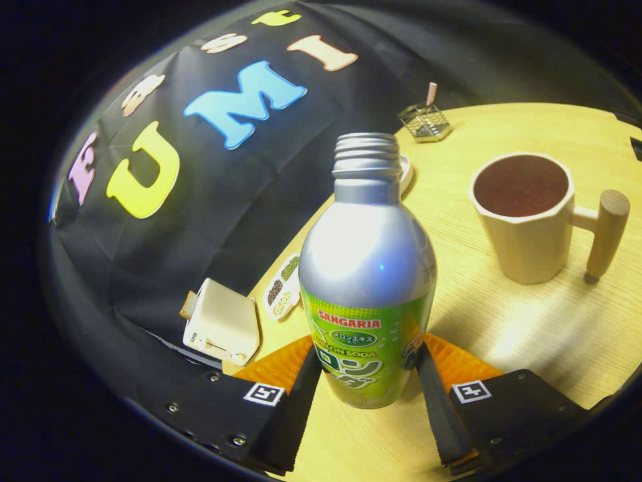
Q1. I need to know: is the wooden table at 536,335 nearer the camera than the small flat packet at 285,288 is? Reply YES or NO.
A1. YES

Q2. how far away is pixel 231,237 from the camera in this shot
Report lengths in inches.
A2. Looks like 24.6 inches.

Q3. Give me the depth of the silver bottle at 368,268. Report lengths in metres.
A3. That's 0.073 metres.

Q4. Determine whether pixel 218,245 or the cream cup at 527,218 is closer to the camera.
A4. The cream cup at 527,218 is the nearer one.

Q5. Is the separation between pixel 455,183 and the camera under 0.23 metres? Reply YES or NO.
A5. NO

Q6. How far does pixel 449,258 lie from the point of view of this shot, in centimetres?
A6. Roughly 22.8 centimetres.

